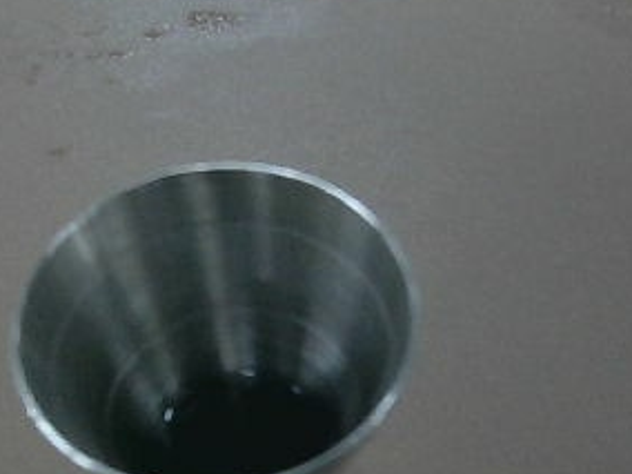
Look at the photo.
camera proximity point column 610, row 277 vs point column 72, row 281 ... point column 72, row 281
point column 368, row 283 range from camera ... 15.6 centimetres
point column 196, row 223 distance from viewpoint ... 16.2 centimetres
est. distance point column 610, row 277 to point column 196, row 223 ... 15.8 centimetres
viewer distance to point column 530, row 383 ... 26.3 centimetres
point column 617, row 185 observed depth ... 30.6 centimetres
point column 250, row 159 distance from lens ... 31.4 centimetres
